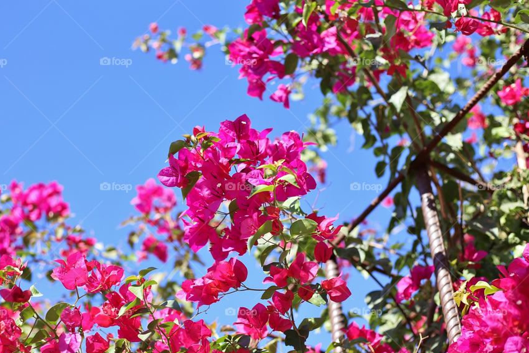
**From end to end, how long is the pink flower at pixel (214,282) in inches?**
It's about 3.2 inches long.

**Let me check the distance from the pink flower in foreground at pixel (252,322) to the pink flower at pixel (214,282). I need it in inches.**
Around 2.7 inches, point to point.

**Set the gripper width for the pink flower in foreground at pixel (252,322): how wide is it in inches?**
About 1.5 inches across.

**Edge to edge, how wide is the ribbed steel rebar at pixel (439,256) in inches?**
Roughly 0.7 inches.

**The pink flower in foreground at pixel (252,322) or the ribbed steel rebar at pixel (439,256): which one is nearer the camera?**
Going with the pink flower in foreground.

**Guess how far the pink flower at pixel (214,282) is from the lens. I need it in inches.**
38.2 inches.

